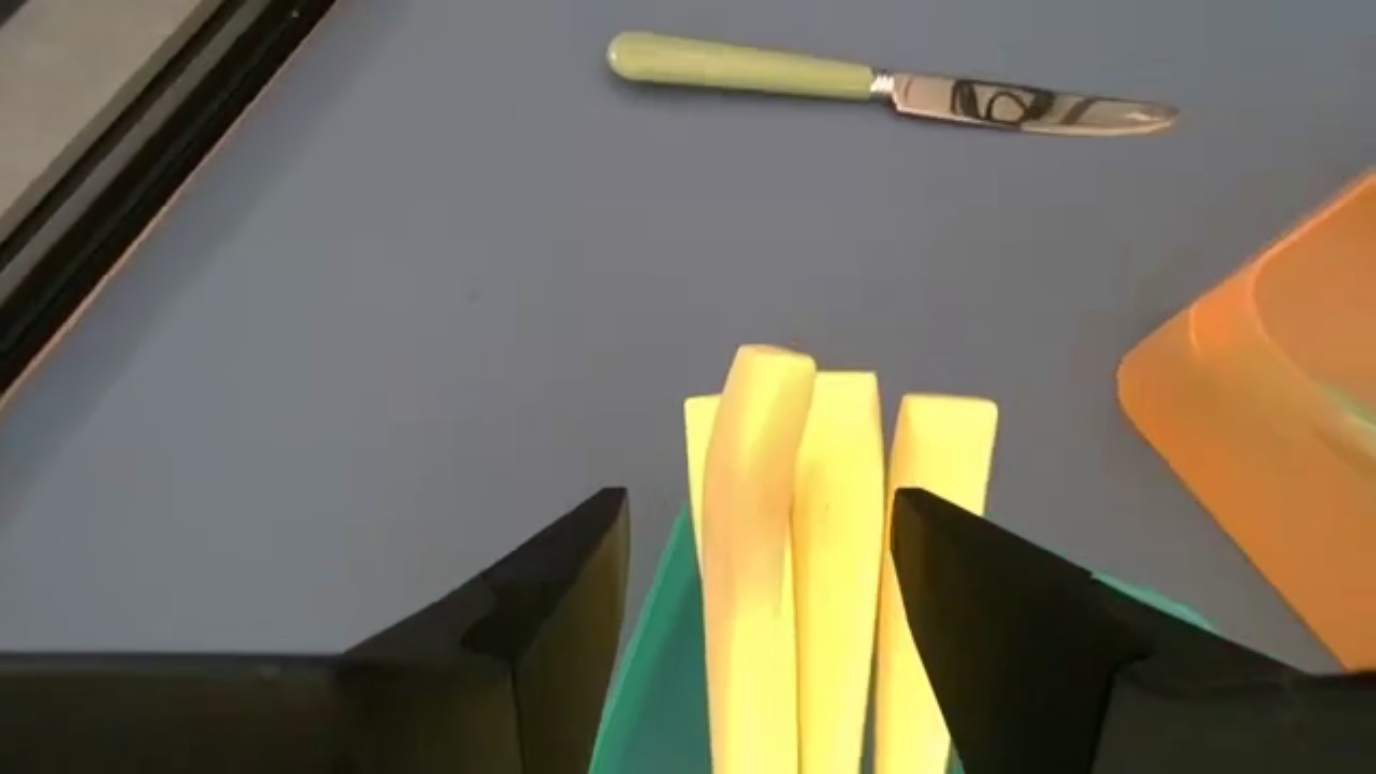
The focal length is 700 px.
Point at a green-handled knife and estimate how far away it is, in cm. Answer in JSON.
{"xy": [652, 56], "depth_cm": 24.9}
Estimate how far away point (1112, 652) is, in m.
0.060
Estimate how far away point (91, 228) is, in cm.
21.6
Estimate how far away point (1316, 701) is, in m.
0.041
